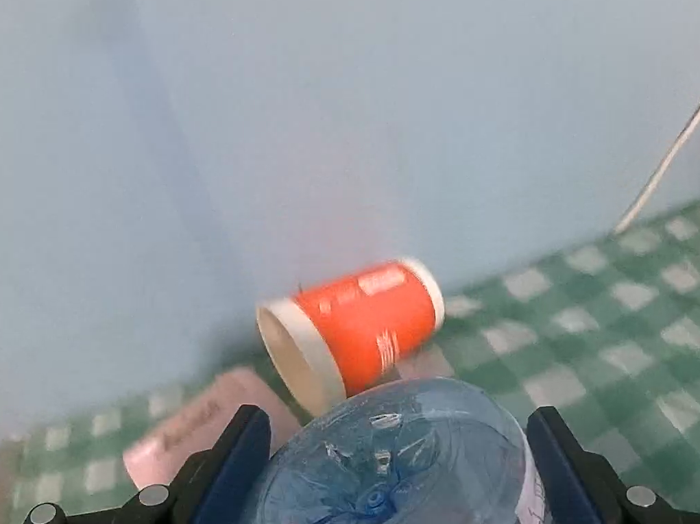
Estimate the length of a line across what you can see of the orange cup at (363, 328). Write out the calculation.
Real span ~ 13.3 cm
Opposite edges: (275, 366), (441, 295)
Span in pixels = sqrt((441 - 275)**2 + (366 - 295)**2) = 181 px
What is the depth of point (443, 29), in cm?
23.5
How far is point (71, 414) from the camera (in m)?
0.319
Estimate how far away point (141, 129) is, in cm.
21.5
